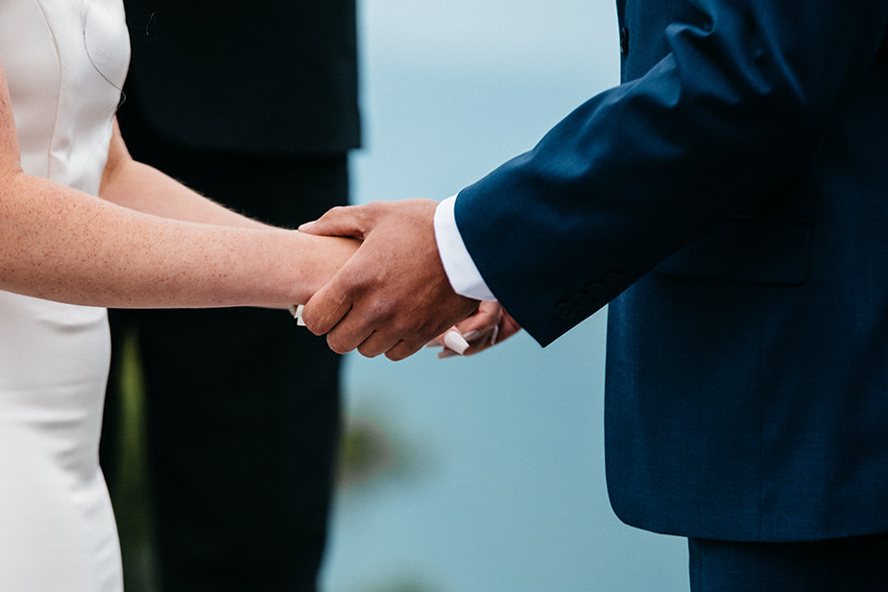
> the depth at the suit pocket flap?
5.7 ft
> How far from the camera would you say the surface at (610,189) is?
5.7 ft
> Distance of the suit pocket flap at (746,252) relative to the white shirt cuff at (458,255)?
0.8 ft
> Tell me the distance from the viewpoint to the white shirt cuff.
6.0 ft
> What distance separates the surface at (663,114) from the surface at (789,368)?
0.7 ft
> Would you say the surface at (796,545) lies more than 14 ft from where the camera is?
no
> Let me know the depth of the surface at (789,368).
5.6 ft
